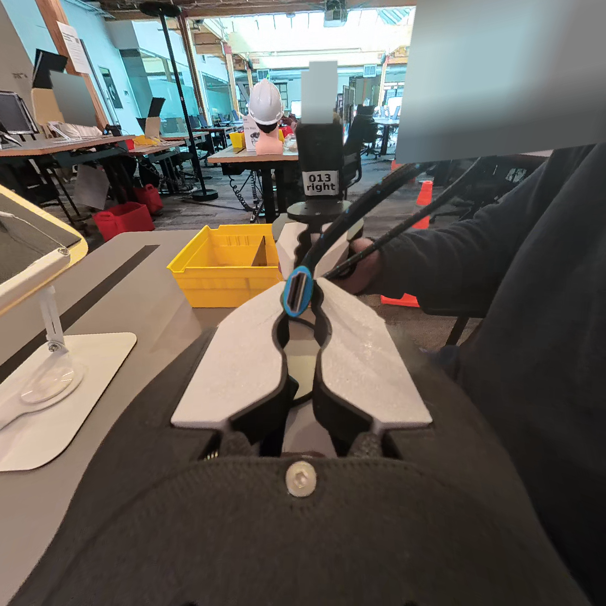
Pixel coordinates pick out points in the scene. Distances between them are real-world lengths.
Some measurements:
- Quick check: how far is the spot at [60, 11] from the spot at [575, 228]? Answer in a sentence.
- They're about 526.4 cm apart.
- Which is the more faraway one, the spot at [495, 405] or the spot at [423, 269]? Tell me briefly.
- The spot at [423, 269], by depth.
- the spot at [444, 386] vs the spot at [60, 11], which is further away
Answer in a sentence.
- The spot at [60, 11] is further.
- Is the spot at [575, 228] farther from the camera than the spot at [84, 190], or is it the other way around? Tell me briefly.
- The spot at [84, 190].
- So how far away from us is the spot at [544, 403] in this picture? Tell me briefly.
- Approximately 22.0 cm.
- Q: distance between the spot at [495, 405] and the spot at [84, 190]? Tell me briefly.
- Close to 408.7 cm.
- What's the as-the-crow-flies distance from the spot at [423, 269] to the spot at [544, 403]? Answer in a sentence.
- I get 20.2 cm.
